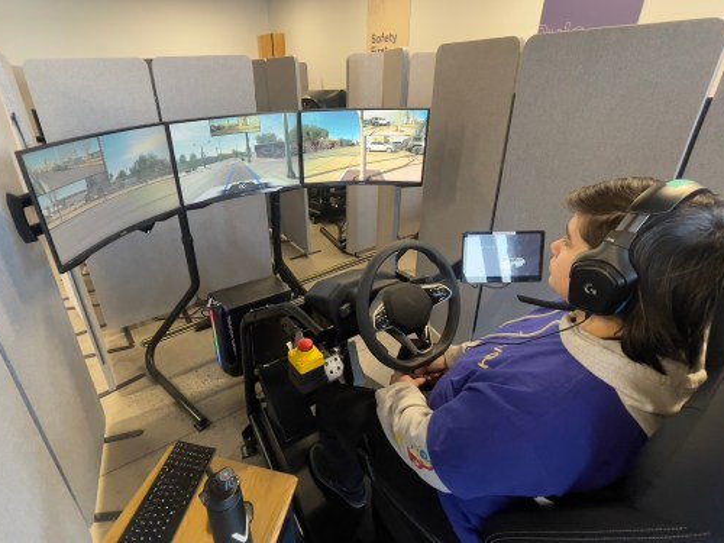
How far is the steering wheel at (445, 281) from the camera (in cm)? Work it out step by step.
Edges: (408, 239), (408, 374)
Real size: about 34.3 cm
Size in pixels = 374 - 239 = 135 px
Focal length: about 390 px
Distance from the camera = focal length * real size / size in pixels = 390 * 34.3 / 135 = 99.1 cm
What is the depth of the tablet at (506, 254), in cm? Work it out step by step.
Edges: (461, 259), (544, 257)
Real size: about 25.4 cm
Size in pixels = sqrt((544 - 461)^2 + (259 - 257)^2) = 83 px
Distance from the camera = focal length * real size / size in pixels = 390 * 25.4 / 83 = 119.3 cm
